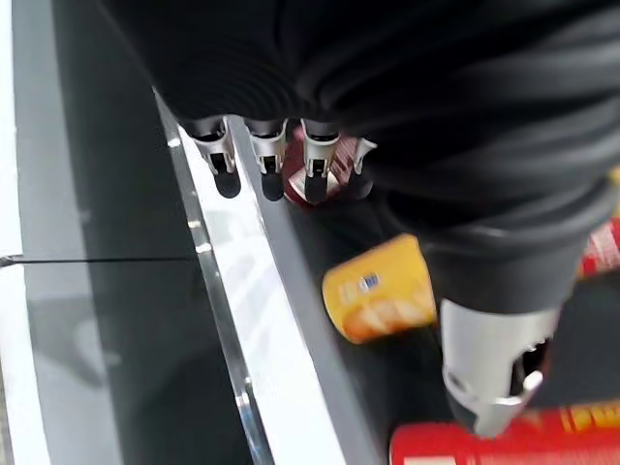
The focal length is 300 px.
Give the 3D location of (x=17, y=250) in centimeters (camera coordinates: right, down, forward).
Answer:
(-38.5, 0.1, 38.1)

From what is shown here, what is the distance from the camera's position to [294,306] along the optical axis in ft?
0.683

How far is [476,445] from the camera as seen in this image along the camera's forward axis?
157mm

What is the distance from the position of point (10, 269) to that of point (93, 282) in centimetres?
9.0

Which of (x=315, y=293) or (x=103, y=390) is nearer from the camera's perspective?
(x=315, y=293)

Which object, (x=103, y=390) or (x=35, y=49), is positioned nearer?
(x=103, y=390)

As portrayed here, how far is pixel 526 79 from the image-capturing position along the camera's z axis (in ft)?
0.124

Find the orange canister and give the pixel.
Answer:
(378, 291)

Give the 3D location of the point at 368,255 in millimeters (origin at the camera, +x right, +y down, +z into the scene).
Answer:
(35, 4, 201)

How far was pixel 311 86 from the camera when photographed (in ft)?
0.196

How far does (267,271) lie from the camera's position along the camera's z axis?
0.182 metres

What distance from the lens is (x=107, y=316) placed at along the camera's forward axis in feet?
1.404

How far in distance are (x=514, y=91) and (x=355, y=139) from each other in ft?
0.620

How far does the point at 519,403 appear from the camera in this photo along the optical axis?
78 millimetres

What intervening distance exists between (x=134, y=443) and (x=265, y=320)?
37.0cm

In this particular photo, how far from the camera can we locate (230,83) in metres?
0.073

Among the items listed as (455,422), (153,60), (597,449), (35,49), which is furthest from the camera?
(35,49)

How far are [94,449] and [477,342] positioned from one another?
0.476m
